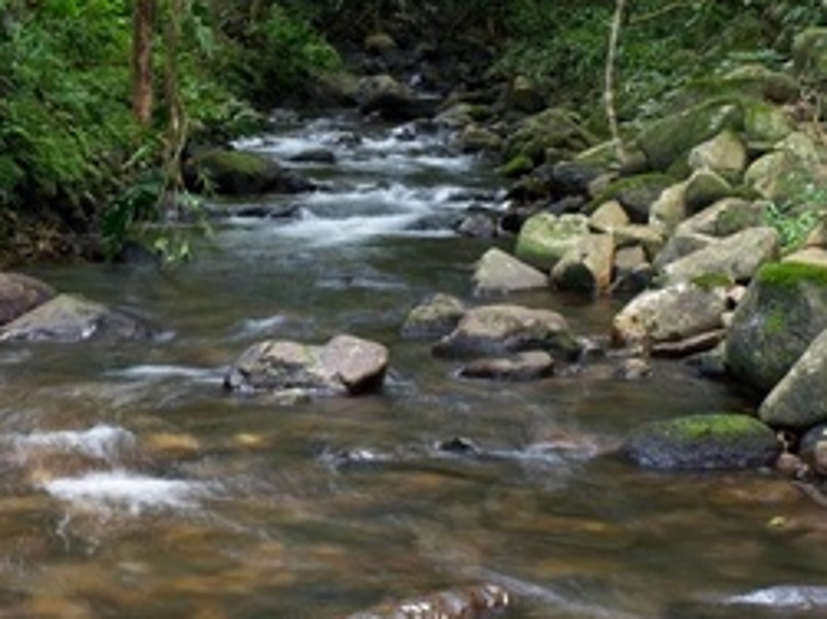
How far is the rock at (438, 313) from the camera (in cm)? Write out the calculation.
Opposite edges: (405, 317), (463, 316)
True span ≈ 31.5 cm
Span in pixels = √((463 − 405)² + (317 − 316)²) = 58 px
Focal length ≈ 1470 px
Distance = focal length × true span / span in pixels = 1470 × 31.5 / 58 = 798.4 cm
